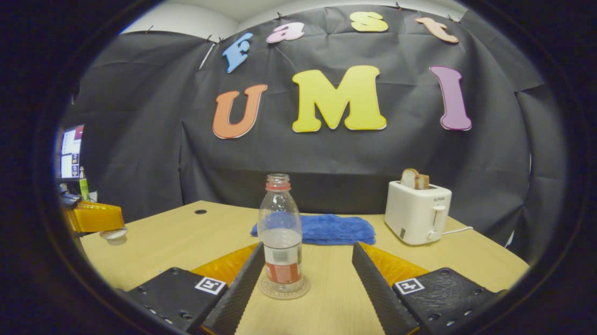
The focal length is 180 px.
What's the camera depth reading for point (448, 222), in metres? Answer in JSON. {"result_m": 0.388}
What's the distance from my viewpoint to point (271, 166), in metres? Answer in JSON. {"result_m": 0.711}
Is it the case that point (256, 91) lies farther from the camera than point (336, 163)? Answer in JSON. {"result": true}
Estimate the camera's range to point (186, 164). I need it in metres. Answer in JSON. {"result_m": 0.961}
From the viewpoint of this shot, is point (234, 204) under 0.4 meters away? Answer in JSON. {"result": false}
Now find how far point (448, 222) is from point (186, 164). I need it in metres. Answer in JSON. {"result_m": 1.404}
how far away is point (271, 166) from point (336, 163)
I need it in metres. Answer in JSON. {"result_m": 0.273}
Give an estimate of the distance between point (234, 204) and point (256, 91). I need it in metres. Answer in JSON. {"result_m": 0.655}
